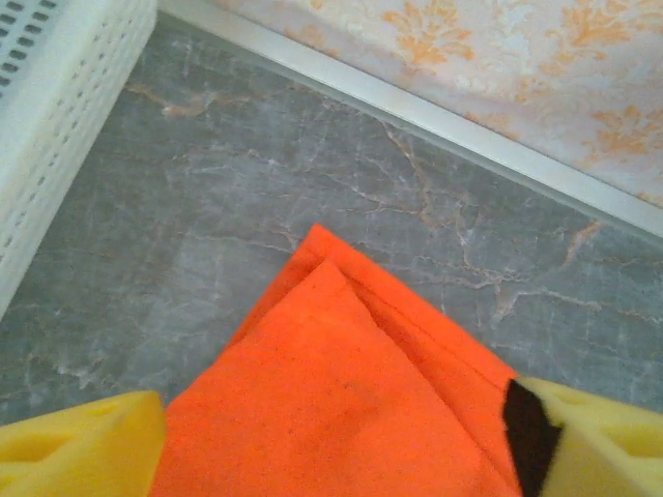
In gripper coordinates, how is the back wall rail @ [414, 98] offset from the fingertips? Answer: Right by 5.5 cm / up by 4.4 cm / forward by 22.3 cm.
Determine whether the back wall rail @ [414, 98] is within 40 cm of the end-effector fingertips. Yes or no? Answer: Yes.
